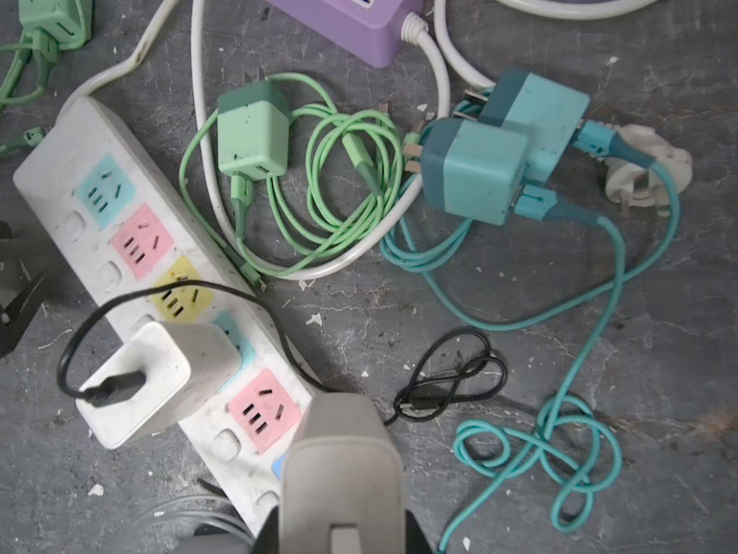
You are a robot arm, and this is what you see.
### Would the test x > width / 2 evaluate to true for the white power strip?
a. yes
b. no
b. no

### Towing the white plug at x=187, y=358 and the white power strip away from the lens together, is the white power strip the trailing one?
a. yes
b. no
b. no

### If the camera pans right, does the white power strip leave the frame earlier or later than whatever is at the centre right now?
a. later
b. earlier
b. earlier

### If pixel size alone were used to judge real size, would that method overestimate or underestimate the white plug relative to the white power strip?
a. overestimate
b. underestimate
a. overestimate

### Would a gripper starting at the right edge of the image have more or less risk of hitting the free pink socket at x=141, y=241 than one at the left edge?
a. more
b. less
b. less

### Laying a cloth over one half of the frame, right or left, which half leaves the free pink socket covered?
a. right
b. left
b. left

